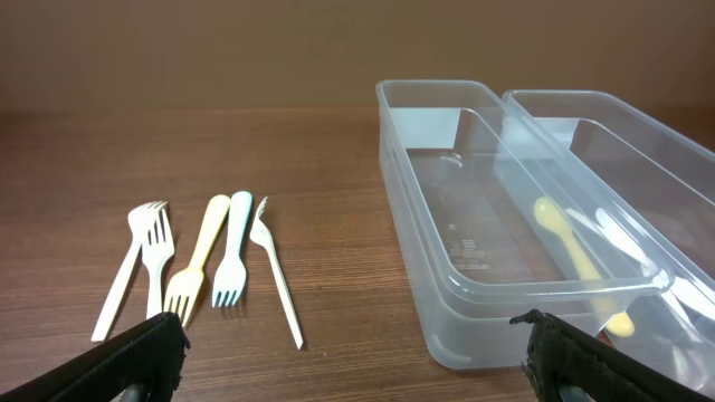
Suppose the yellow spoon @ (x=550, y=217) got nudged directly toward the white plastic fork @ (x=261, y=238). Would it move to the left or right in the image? left
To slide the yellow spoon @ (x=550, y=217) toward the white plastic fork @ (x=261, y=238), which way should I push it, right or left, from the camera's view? left
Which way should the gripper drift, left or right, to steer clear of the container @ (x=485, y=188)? left
